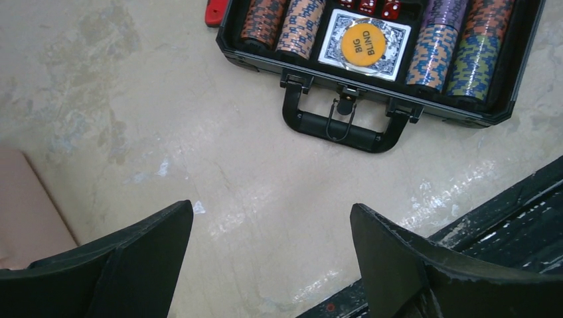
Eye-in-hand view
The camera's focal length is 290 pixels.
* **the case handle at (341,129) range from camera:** 333 mm.
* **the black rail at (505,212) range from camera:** 331 mm.
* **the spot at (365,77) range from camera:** 309 mm.
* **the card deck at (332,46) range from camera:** 329 mm.
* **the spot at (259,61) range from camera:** 319 mm.
